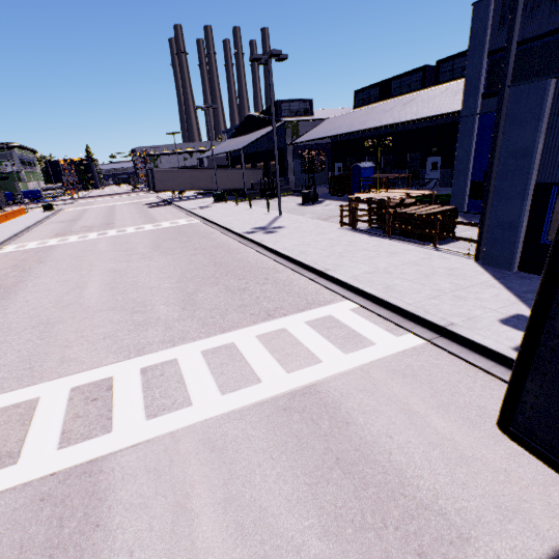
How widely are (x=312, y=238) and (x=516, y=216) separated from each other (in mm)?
8615

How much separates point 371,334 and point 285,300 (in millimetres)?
3157

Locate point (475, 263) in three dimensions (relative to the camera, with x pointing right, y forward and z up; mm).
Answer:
(6386, 11344, 477)

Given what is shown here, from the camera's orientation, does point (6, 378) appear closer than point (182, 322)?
Yes

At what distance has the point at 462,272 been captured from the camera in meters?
10.7

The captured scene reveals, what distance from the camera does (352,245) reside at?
1493cm

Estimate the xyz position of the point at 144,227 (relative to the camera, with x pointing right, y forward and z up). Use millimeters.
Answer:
(-11135, 26889, 4212)

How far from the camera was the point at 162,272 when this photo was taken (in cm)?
1429

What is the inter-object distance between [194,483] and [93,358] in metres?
4.85

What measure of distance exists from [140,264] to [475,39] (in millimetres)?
20247

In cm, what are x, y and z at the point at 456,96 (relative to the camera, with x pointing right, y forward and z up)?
(1181, 2380, 1219)

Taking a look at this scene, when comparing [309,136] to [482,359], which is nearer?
[482,359]

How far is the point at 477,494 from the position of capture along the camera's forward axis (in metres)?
4.10

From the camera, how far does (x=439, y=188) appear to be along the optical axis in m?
29.7

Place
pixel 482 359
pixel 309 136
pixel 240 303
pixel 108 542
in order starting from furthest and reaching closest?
pixel 309 136
pixel 240 303
pixel 482 359
pixel 108 542

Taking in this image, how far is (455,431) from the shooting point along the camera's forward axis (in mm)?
5039

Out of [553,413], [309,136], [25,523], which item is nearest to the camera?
[553,413]

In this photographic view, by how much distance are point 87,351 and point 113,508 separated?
5013 millimetres

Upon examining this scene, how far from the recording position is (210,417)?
5.61 m

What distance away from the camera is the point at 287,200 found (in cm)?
3468

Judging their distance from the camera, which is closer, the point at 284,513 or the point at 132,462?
the point at 284,513

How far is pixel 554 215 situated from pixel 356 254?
19.5 ft

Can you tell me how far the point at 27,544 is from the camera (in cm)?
369
